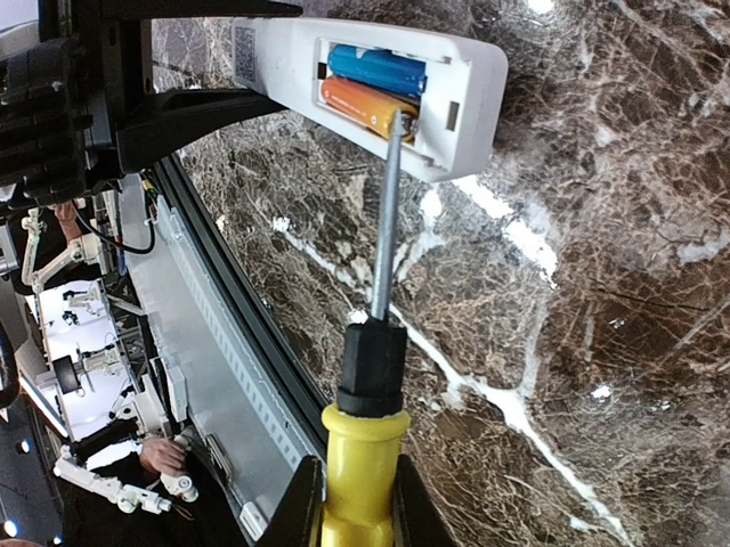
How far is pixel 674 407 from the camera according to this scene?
80 millimetres

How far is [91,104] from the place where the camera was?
0.112 m

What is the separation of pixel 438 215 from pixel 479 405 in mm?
72

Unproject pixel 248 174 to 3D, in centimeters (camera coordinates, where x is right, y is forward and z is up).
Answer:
(-6.5, 23.0, 6.1)

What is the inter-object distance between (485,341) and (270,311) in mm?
160

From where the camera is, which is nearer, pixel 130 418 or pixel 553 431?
pixel 553 431

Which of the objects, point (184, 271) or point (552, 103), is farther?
point (184, 271)

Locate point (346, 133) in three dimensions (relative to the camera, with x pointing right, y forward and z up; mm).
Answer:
(-2, 115, 43)

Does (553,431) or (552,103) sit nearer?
(552,103)

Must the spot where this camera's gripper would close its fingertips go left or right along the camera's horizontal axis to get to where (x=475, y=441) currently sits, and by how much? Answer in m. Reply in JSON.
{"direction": "right", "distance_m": 0.048}

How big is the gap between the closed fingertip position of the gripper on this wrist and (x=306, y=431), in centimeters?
18.6

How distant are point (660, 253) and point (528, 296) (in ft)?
0.143

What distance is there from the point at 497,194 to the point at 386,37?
5.6cm

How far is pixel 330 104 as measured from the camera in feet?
0.380

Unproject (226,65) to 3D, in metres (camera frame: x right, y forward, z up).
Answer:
(-0.083, 0.220, 0.136)

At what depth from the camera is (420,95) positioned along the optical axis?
0.088 meters

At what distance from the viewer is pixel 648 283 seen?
82 millimetres

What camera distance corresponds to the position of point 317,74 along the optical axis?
0.119 m

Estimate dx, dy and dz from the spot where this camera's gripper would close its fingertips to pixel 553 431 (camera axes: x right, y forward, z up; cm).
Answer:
(6.8, 2.1, -0.1)

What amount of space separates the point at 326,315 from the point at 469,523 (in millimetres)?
129

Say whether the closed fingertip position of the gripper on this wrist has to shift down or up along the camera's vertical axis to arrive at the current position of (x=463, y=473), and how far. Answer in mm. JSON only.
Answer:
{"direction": "down", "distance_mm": 36}

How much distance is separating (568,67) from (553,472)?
13.1 centimetres

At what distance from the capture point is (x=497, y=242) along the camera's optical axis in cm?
11.6

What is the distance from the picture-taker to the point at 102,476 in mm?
674

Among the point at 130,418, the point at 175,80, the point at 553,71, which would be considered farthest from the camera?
the point at 130,418

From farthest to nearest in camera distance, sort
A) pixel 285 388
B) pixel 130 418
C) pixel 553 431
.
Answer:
pixel 130 418 > pixel 285 388 > pixel 553 431

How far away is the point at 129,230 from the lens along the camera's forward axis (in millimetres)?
667
